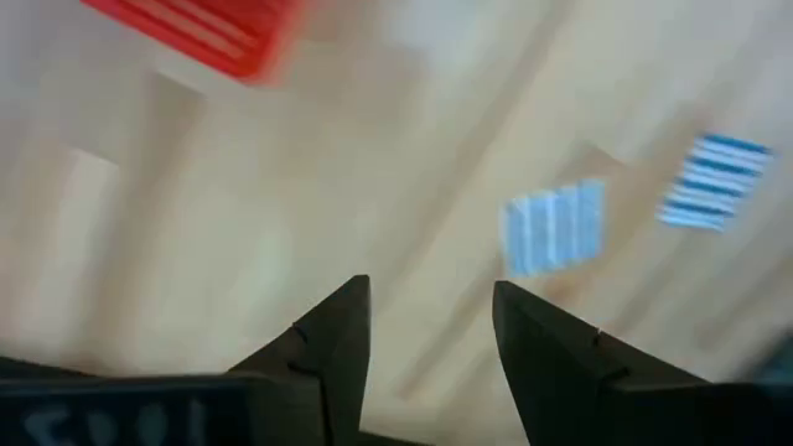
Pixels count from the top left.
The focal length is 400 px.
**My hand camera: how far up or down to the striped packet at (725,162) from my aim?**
Up 0.5 cm.

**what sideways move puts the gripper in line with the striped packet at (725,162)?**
Right 20.8 cm.

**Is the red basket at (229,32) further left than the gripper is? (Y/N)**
Y.

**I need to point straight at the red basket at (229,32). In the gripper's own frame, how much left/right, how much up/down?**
Left 8.5 cm and up 7.6 cm.

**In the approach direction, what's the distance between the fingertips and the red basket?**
Approximately 9.7 cm.

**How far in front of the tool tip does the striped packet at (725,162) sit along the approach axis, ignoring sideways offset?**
Approximately 16.9 cm.

